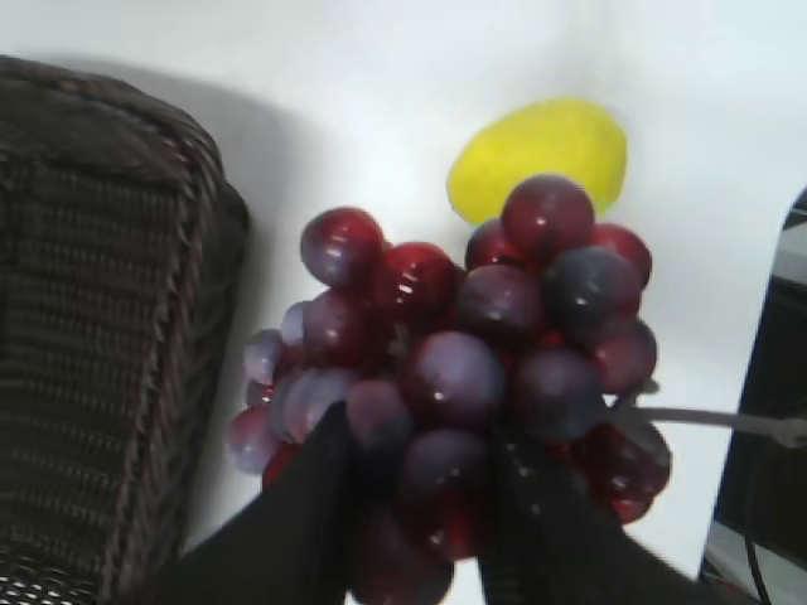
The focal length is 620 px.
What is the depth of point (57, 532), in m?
0.390
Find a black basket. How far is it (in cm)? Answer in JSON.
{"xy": [88, 329], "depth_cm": 38.5}
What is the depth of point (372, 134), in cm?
35.6
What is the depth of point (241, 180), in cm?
37.2
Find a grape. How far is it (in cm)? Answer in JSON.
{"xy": [454, 367], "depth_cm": 10.2}
